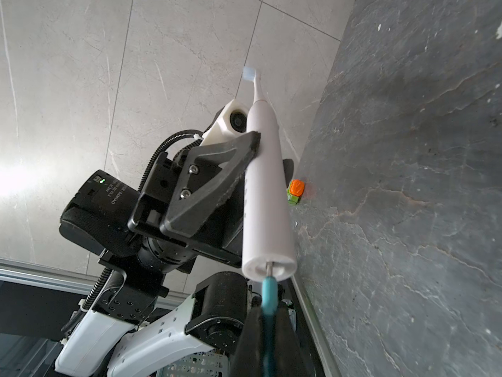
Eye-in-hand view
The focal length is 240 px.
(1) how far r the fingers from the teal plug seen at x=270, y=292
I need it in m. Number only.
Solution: 0.014
